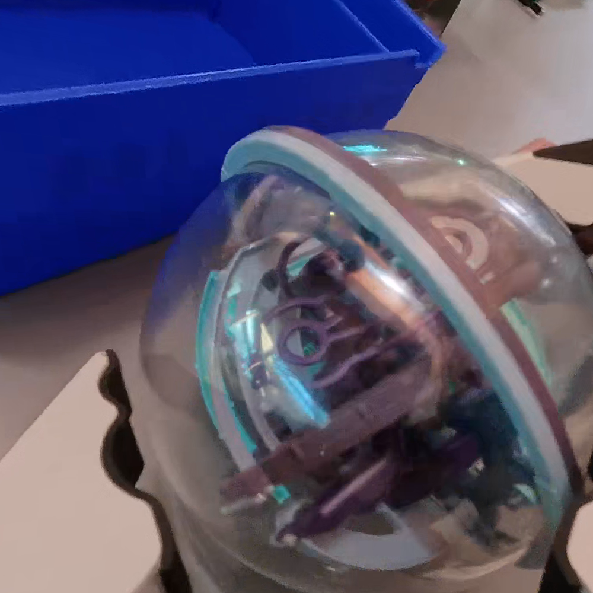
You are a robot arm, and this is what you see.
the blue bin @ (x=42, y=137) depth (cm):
18
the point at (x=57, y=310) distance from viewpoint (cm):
24
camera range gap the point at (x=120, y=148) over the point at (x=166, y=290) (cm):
6
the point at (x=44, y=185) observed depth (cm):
20
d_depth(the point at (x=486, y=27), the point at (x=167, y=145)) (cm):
50
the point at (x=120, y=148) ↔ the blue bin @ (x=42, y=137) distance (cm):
3
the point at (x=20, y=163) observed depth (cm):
18
